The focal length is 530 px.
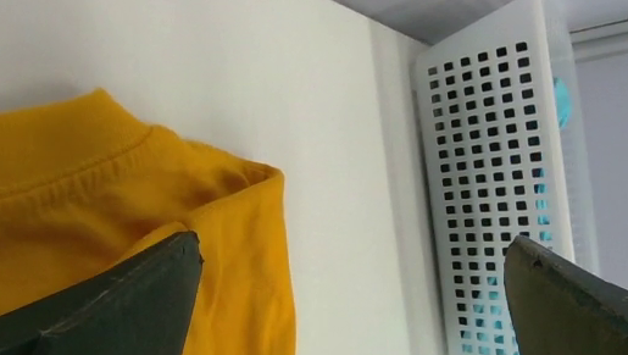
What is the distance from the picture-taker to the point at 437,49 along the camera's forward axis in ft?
1.244

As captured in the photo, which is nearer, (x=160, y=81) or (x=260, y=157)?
(x=160, y=81)

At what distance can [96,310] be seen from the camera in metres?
0.095

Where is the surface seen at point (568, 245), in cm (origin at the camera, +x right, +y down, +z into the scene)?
(16.1, 4.3, 32.2)

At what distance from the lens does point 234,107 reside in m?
0.204

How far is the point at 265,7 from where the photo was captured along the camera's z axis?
227 millimetres

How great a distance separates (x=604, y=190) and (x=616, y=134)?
62 mm

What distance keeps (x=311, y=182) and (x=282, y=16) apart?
76 mm

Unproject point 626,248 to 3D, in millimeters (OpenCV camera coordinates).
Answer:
(341, 77, 552)

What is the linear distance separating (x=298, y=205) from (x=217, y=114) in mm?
61

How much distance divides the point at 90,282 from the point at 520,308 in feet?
0.330

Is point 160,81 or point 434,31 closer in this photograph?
point 160,81

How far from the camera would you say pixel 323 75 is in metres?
0.267

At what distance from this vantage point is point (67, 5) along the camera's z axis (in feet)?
0.482

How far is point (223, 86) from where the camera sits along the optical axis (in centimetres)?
20.0

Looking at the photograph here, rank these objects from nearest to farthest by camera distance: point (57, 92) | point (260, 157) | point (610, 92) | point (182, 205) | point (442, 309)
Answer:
point (57, 92), point (182, 205), point (260, 157), point (442, 309), point (610, 92)

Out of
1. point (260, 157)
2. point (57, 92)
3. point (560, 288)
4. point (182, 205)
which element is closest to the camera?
point (560, 288)

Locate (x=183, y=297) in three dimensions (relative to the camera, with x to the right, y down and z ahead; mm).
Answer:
(-34, 31, 139)

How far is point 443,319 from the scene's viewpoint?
38.3 centimetres

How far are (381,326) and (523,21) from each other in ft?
0.693

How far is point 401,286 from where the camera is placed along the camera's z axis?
0.327 meters

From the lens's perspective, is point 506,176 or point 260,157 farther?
point 506,176

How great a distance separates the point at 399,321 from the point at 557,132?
15.4cm
